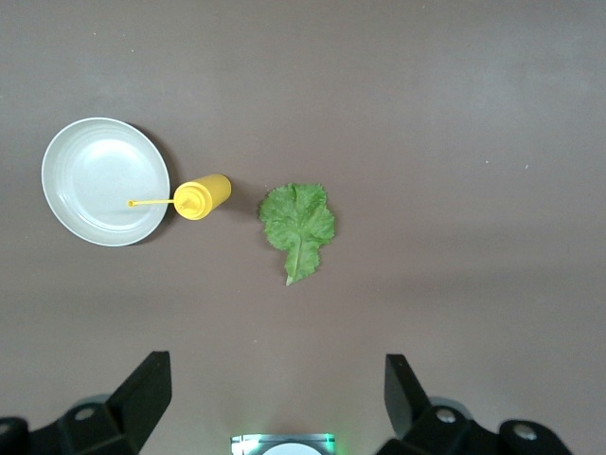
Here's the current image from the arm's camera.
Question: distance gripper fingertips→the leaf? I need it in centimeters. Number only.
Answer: 42.4

